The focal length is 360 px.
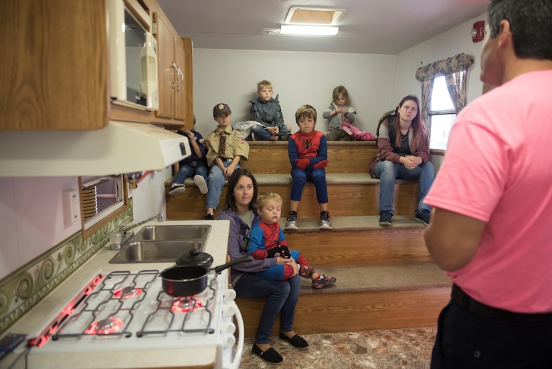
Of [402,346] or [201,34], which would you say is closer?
[402,346]

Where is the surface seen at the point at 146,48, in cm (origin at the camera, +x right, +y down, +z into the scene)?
(-38, -40, 107)

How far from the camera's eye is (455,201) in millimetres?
666

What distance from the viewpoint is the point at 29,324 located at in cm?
95

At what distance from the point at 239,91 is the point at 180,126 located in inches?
98.6

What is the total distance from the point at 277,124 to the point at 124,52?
327 centimetres

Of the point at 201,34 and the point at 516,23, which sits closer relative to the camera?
the point at 516,23

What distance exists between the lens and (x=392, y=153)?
302cm

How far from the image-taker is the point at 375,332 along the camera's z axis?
7.59 feet

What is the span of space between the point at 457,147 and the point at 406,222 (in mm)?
2287

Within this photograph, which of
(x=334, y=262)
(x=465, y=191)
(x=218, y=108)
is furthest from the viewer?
(x=218, y=108)

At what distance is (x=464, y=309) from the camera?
0.83m

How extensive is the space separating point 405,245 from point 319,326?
3.09 feet

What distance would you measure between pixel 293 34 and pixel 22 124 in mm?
3071

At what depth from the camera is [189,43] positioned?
1.97 m

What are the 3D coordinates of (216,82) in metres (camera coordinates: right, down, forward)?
(-0.70, -1.20, 4.29)

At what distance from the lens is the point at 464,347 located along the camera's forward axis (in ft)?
2.69

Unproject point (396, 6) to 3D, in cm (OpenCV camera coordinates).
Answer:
(86, -127, 259)

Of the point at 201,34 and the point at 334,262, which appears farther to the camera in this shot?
the point at 201,34

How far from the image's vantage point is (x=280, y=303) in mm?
2072

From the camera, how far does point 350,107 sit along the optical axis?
4250mm

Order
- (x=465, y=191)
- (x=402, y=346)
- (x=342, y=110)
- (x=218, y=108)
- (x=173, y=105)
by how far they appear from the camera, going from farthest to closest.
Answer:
(x=342, y=110) > (x=218, y=108) > (x=402, y=346) > (x=173, y=105) > (x=465, y=191)

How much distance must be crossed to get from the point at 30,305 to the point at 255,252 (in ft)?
3.71
